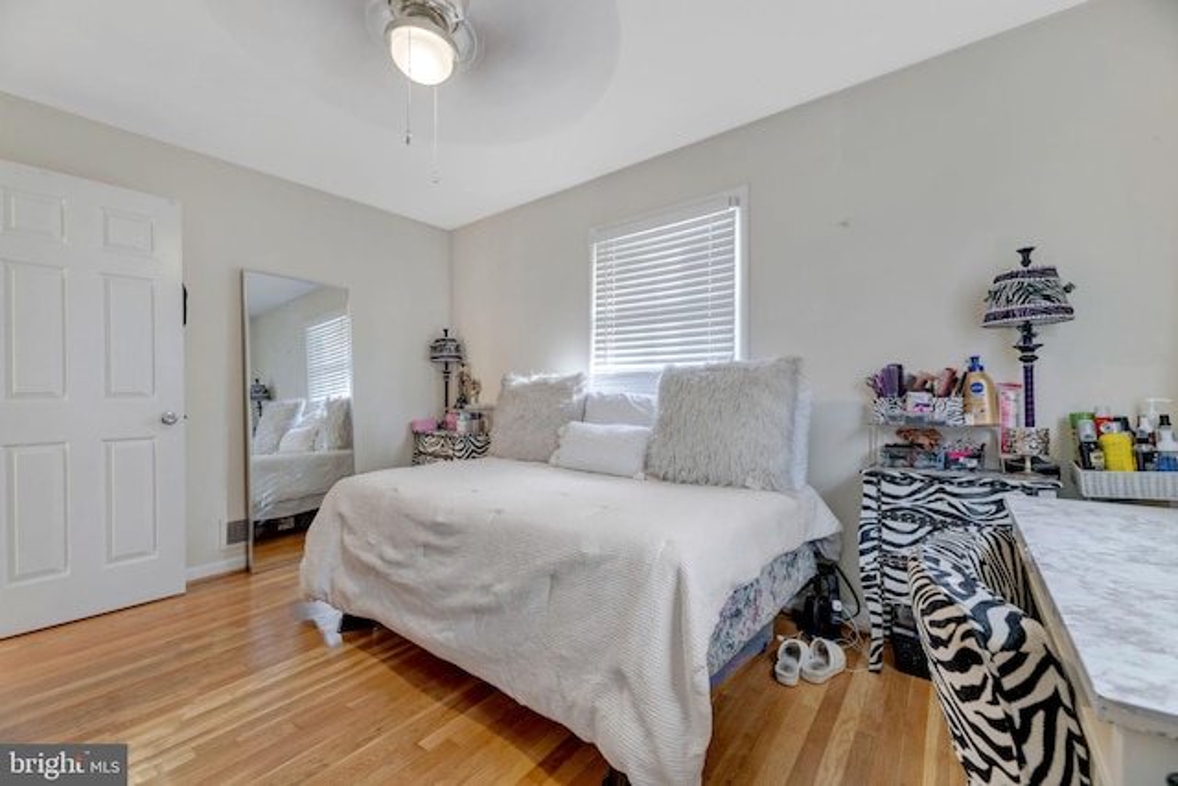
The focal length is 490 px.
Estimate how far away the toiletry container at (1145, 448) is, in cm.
158.1
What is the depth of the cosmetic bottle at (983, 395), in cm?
191.6
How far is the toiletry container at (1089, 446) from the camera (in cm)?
164.9
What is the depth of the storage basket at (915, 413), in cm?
199.8
